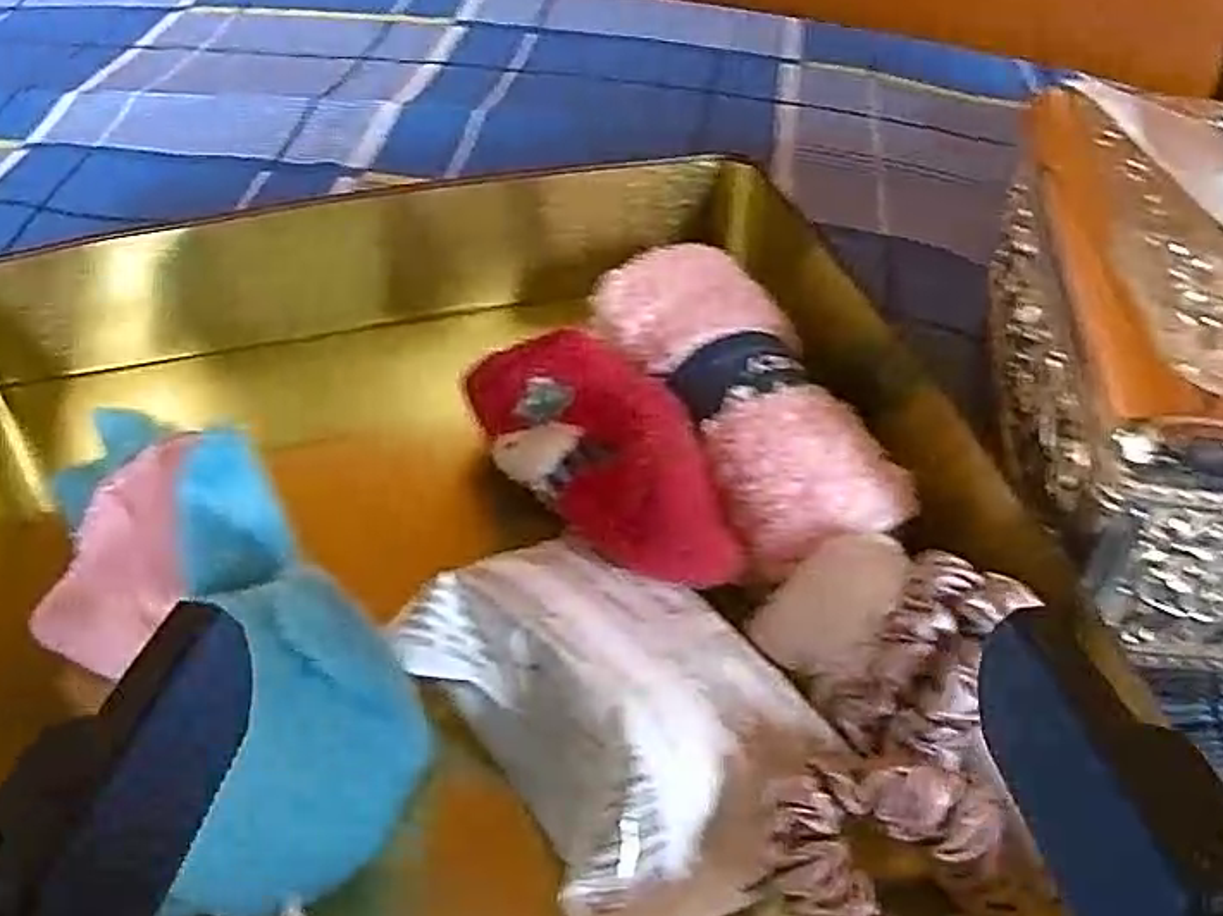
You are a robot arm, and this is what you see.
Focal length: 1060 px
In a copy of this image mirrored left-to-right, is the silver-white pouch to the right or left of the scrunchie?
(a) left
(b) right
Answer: b
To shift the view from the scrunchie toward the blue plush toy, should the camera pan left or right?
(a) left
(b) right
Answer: a
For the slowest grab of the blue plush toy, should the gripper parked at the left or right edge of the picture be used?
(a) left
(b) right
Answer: b
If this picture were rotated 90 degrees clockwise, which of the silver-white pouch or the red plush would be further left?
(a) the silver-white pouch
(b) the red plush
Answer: a
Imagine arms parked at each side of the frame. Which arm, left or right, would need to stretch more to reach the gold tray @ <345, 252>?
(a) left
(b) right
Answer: b
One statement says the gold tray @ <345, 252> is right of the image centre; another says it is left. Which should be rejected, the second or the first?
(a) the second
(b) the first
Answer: b
